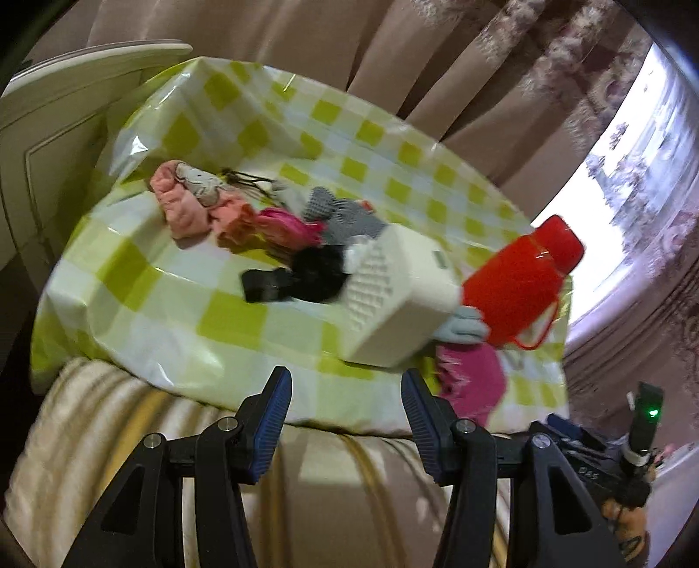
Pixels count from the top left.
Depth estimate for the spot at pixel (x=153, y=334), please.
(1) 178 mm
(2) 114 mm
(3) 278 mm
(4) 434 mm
1
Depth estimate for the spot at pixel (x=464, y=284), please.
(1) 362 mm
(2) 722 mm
1
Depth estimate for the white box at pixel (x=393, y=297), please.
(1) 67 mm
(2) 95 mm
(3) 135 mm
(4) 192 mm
4
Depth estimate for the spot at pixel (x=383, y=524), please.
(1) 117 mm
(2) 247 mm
1
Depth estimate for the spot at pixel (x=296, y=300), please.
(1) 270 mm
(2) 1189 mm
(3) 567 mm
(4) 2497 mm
1
